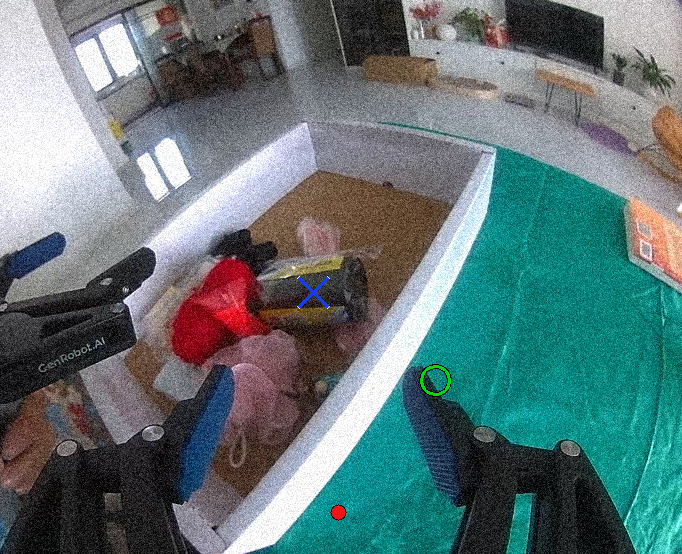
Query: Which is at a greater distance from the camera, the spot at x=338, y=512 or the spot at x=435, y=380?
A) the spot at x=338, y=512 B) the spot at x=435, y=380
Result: B
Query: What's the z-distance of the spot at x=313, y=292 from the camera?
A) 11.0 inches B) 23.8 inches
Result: A
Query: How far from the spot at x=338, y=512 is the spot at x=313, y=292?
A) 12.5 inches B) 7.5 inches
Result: B
